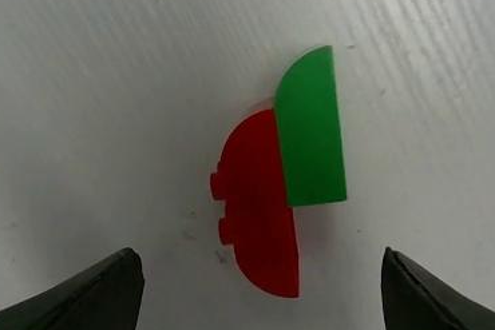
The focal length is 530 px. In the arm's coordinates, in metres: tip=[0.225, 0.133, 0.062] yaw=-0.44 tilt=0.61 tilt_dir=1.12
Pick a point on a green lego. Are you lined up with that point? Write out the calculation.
Green lego: at (312, 135)
Going straight down, the gripper lands at: (262, 235)
Offset right in the image ≈ 0.016 m
Offset up in the image ≈ 0.033 m
Image right, in the arm's axes = (cos(yaw), sin(yaw)) = (cos(-0.44), sin(-0.44)) = (0.905, -0.426)
Image up, in the arm's axes = (-sin(yaw), cos(yaw)) = (0.426, 0.905)
Move = offset right · image right + offset up · image up = 0.016 · (0.905, -0.426) + 0.033 · (0.426, 0.905) = (0.029, 0.023) m
Target = tip + move = (0.225, 0.133) + (0.029, 0.023) = (0.254, 0.156) m
Distance to move = √(0.029² + 0.023²) = 0.037 m
Lined up (within 0.02 m)? 0.037 ≥ 0.02, so no
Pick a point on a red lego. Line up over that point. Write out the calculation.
Red lego: at (257, 210)
Going straight down, the gripper lands at: (262, 235)
Offset right in the image ≈ -0.002 m
Offset up in the image ≈ 0.008 m
Image right, in the arm's axes = (cos(yaw), sin(yaw)) = (cos(-0.44), sin(-0.44)) = (0.905, -0.426)
Image up, in the arm's axes = (-sin(yaw), cos(yaw)) = (0.426, 0.905)
Move = offset right · image right + offset up · image up = -0.002 · (0.905, -0.426) + 0.008 · (0.426, 0.905) = (0.002, 0.008) m
Target = tip + move = (0.225, 0.133) + (0.002, 0.008) = (0.227, 0.141) m
Distance to move = √(0.002² + 0.008²) = 0.008 m
Lined up before the move (within 0.02 m)? 0.008 < 0.02, so yes
